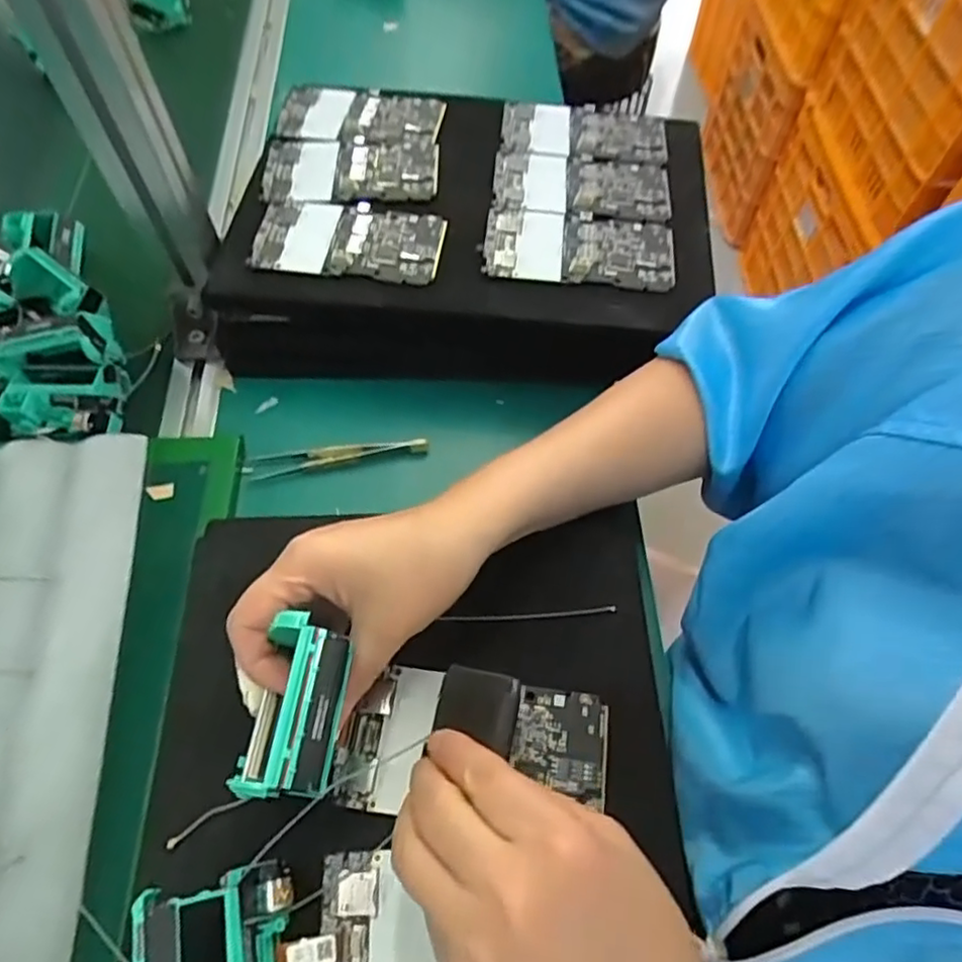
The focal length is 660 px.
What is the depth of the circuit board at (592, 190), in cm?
50.9
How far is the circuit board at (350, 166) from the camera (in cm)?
51.4
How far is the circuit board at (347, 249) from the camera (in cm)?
47.4
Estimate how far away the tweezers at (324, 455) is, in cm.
46.9
